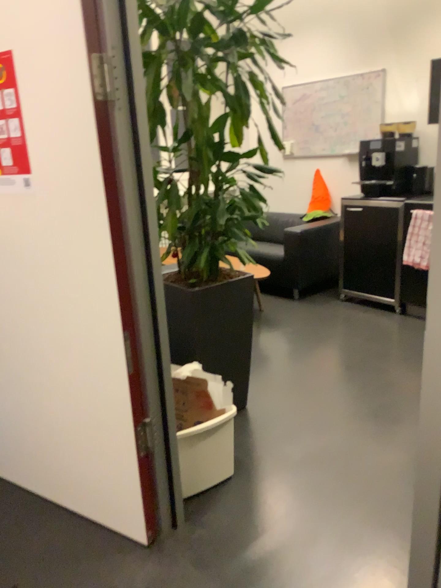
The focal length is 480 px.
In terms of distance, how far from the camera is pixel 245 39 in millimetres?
2152

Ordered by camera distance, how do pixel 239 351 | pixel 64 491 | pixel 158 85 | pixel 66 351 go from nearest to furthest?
pixel 66 351, pixel 64 491, pixel 158 85, pixel 239 351

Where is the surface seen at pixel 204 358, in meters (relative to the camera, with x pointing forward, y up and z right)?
(2.36, -0.35, -0.07)

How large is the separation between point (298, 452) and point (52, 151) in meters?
1.63

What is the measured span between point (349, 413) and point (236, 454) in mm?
673

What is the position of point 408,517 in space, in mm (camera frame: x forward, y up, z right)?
(1780, -845, 698)

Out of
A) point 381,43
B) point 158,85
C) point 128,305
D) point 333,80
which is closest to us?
point 128,305

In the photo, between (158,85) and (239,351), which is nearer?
(158,85)

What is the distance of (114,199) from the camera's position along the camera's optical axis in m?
1.42

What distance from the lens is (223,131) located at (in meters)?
2.38

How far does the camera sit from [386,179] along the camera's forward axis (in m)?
3.94

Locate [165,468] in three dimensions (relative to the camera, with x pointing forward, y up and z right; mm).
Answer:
(1757, -659, -197)

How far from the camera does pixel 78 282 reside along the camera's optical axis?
155cm

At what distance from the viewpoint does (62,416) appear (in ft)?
5.92

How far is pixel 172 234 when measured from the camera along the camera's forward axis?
2189mm

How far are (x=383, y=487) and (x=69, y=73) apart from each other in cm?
188

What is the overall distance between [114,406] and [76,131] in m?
0.88

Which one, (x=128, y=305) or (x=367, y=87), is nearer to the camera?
(x=128, y=305)

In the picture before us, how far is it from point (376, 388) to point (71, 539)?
5.79ft

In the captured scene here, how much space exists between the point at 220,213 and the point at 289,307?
212 centimetres

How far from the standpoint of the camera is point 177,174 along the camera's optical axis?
7.41 feet

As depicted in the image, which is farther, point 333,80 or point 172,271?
point 333,80

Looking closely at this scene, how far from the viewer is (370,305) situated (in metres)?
4.09
